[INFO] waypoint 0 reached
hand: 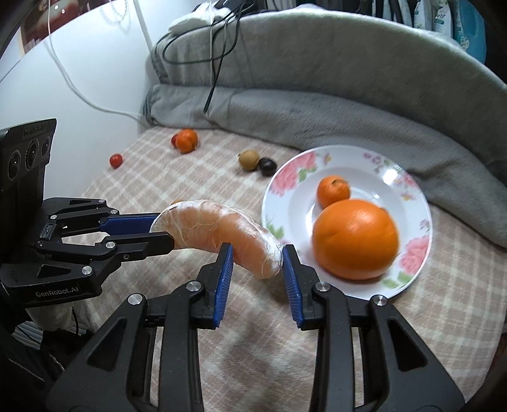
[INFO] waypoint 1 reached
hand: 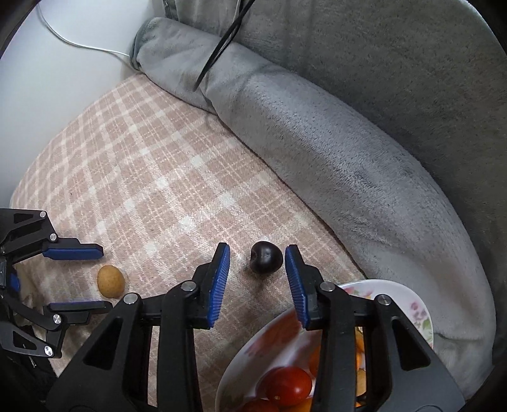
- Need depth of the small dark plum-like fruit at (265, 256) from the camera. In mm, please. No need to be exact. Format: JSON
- {"estimate_mm": 127}
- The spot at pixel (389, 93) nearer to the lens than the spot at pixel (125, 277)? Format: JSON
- {"estimate": true}
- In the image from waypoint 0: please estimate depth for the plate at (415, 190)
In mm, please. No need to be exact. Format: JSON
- {"estimate_mm": 163}
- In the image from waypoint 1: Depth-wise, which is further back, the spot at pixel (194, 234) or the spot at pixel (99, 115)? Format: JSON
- {"estimate": "spot at pixel (99, 115)"}
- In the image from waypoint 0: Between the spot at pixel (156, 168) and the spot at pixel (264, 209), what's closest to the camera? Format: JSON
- {"estimate": "spot at pixel (264, 209)"}
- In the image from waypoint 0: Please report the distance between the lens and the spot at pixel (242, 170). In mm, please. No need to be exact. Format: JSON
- {"estimate_mm": 272}
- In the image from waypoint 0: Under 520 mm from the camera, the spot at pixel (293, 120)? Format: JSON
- {"estimate": true}
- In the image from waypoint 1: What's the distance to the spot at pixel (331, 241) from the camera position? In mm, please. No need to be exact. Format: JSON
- {"estimate_mm": 152}
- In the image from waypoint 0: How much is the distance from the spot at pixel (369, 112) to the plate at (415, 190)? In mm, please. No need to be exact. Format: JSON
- {"estimate_mm": 114}
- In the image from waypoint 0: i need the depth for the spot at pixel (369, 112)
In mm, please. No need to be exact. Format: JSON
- {"estimate_mm": 201}
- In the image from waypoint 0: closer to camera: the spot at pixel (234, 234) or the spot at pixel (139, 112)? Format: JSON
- {"estimate": "spot at pixel (234, 234)"}
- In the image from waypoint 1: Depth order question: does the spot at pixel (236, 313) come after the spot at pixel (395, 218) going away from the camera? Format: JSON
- {"estimate": true}
